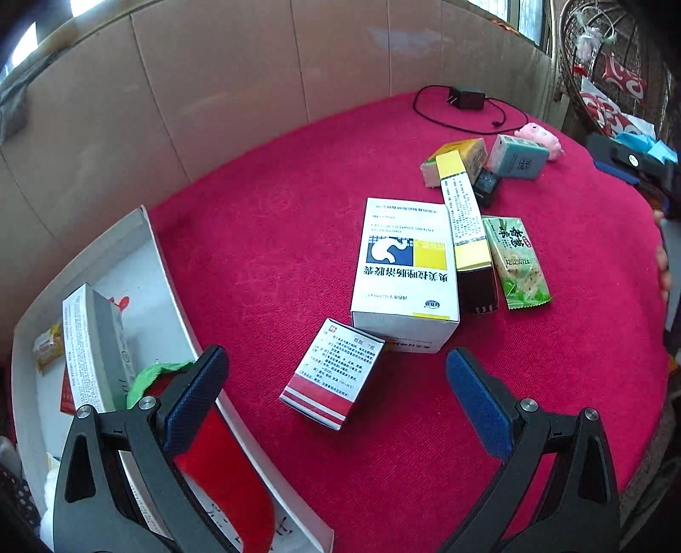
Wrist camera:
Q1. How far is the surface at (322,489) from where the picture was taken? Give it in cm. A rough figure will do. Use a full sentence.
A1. The surface at (322,489) appears at a camera distance of 11 centimetres.

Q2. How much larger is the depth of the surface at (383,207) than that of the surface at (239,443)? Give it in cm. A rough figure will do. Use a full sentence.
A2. Seen from the camera, the surface at (383,207) lies further off than the surface at (239,443) by about 6 centimetres.

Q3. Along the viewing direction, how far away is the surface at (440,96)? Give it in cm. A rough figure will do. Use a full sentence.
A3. The range from the camera to the surface at (440,96) is 42 centimetres.

